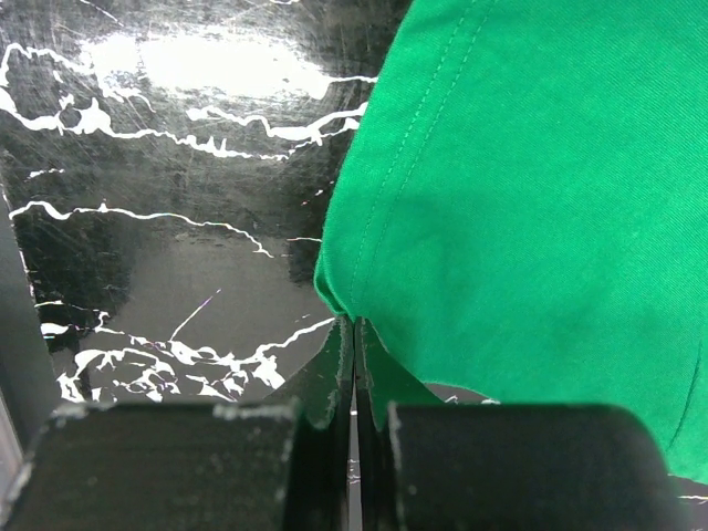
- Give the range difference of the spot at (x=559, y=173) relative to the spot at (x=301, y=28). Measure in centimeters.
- Around 2.0 cm.
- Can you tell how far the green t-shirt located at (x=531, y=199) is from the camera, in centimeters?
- Around 14.8 cm.
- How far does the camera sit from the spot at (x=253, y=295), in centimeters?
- Around 16.2 cm.
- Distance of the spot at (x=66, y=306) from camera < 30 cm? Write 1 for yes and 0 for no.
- 1
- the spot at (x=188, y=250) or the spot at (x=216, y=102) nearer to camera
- The spot at (x=216, y=102).
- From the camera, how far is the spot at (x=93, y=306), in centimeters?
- Around 16.3 cm.
